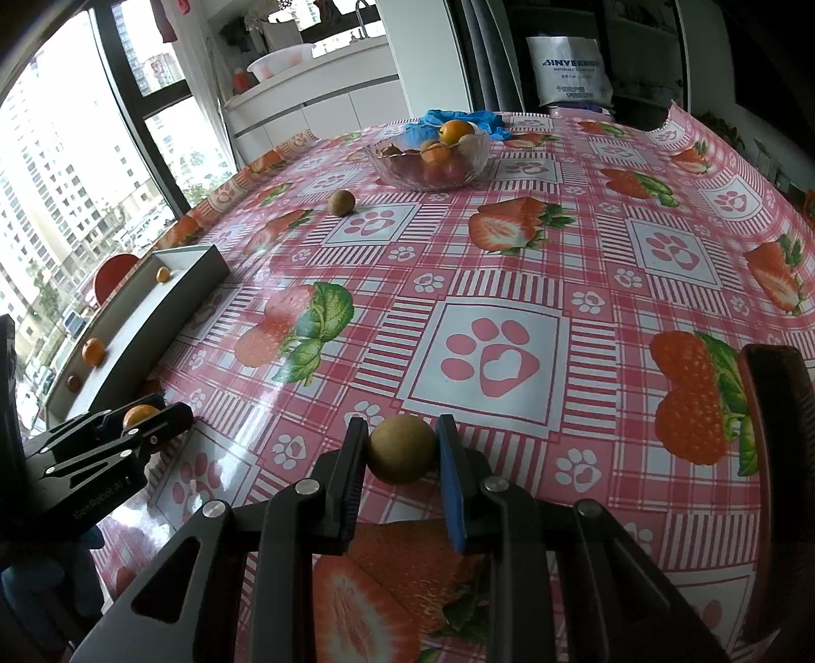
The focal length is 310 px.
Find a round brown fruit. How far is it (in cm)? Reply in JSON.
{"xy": [402, 453], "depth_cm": 10.2}
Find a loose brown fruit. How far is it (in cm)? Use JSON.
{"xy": [341, 202], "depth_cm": 27.7}
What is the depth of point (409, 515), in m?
0.111
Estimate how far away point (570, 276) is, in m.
0.167
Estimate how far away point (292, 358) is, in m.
0.182
